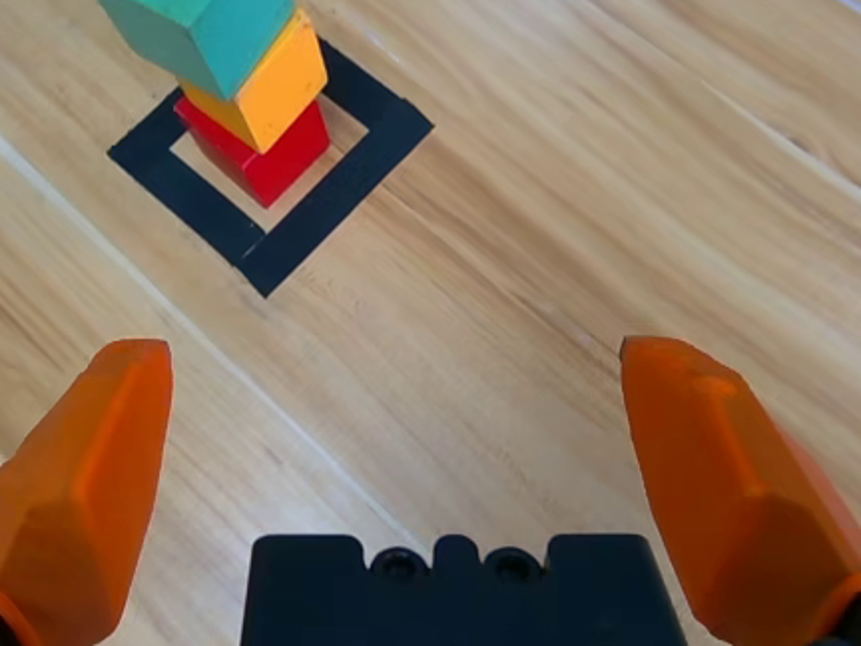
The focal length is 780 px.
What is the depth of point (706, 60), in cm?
32.5
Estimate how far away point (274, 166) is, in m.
0.309
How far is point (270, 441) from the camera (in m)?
0.306
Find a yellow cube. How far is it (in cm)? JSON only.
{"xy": [289, 76], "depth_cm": 27.1}
